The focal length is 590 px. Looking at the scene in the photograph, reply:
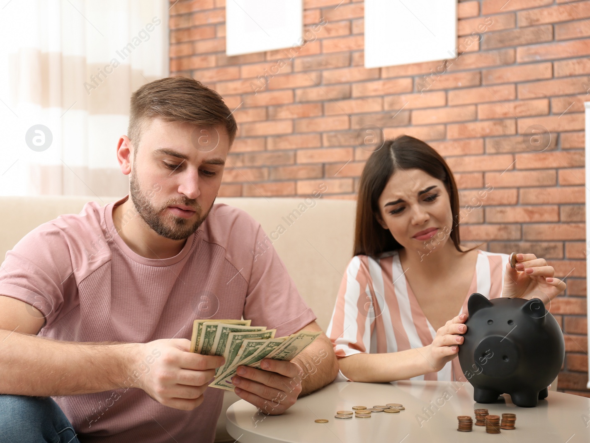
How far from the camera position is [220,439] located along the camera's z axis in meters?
2.13

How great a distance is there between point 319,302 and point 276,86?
1.60 metres

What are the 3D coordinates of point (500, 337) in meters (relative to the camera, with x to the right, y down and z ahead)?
(0.44, 0.25, 1.26)

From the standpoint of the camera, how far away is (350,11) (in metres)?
3.51

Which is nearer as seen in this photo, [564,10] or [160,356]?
[160,356]

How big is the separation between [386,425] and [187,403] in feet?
1.36

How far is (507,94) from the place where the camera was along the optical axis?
3.11 metres

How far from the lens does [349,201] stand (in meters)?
3.01

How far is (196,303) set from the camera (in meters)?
1.63

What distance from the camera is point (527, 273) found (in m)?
1.61

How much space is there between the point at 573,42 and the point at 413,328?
1.87 meters

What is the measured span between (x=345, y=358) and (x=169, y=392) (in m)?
0.72

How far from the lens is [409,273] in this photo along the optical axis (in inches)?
83.1

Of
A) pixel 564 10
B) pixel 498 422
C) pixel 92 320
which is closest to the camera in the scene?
pixel 498 422

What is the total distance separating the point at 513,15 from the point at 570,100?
538 mm

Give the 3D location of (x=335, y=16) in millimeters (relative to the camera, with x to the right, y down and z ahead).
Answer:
(244, -1240, 3562)

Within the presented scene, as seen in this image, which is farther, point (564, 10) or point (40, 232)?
point (564, 10)

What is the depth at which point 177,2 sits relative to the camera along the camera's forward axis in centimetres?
410

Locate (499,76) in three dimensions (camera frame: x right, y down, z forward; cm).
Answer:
(109, -77, 313)

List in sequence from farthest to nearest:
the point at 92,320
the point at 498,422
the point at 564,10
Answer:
the point at 564,10 → the point at 92,320 → the point at 498,422

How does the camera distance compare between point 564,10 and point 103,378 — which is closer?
point 103,378

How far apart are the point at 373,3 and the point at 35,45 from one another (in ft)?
6.26

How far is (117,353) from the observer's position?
127 centimetres
